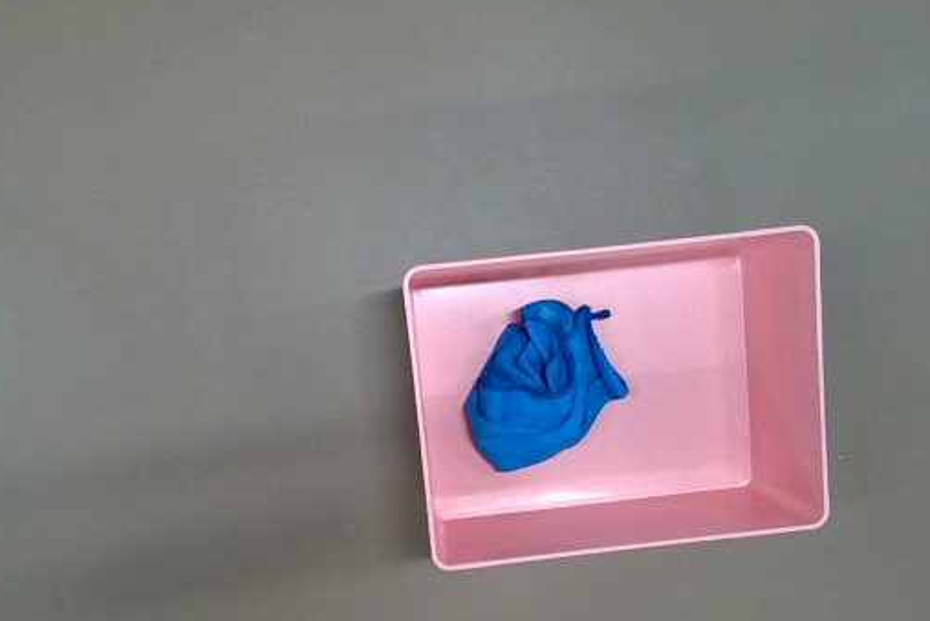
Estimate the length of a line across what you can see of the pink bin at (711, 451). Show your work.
Real size ~ 33.0 cm
Opposite edges: (419, 419), (823, 376)
Apparent size = sqrt((823 - 419)**2 + (419 - 376)**2) = 406 px
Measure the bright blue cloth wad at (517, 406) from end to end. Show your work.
Real size ~ 14.1 cm
Opposite edges: (476, 446), (594, 333)
Apparent size = sqrt((594 - 476)**2 + (446 - 333)**2) = 163 px
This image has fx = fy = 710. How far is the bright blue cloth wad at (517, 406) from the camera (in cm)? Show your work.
Depth = focal length * real size / apparent size = 710 * 14.1 / 163 = 61.4 cm
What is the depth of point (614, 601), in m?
0.667
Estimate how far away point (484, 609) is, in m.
0.667
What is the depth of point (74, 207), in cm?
62.2
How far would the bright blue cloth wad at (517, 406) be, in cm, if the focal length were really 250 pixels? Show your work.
Depth = focal length * real size / apparent size = 250 * 14.1 / 163 = 21.6 cm
